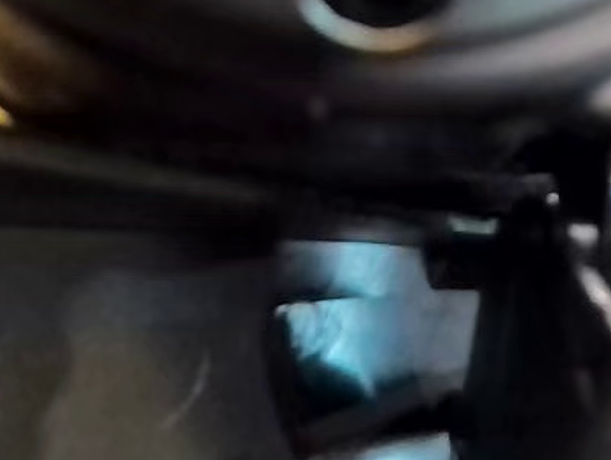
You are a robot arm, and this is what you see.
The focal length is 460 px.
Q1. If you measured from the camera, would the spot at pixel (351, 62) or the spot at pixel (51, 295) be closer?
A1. The spot at pixel (351, 62).

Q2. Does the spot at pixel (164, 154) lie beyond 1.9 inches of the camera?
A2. Yep.

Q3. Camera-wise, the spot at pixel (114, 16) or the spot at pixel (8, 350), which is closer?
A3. The spot at pixel (114, 16).

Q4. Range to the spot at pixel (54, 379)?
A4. 3.3 inches.

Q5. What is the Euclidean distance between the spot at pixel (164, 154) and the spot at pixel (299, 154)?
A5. 0.7 inches.

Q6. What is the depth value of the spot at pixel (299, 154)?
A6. 2.6 inches.

